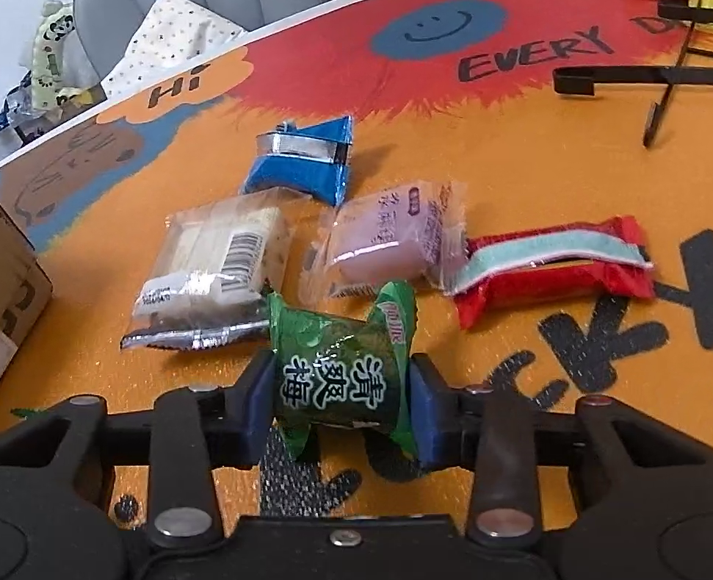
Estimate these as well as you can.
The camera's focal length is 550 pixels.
### Is it more than 10 centimetres from the camera to the spot at (635, 96)? (Y/N)
Y

### I'd like the distance from the camera to the spot at (456, 215).
19.3 centimetres

### Let me know the depth of the spot at (708, 351).
14.8 centimetres

### The spot at (293, 95) and the spot at (456, 215): distance?
19.4 centimetres

### Which is farther out, the spot at (75, 134) or the spot at (244, 257)?
the spot at (75, 134)

### need distance the spot at (635, 96) to the spot at (75, 134)
45.1 centimetres

### Of the two, the spot at (285, 176) and the spot at (293, 95), which is closest to the camera?
the spot at (285, 176)

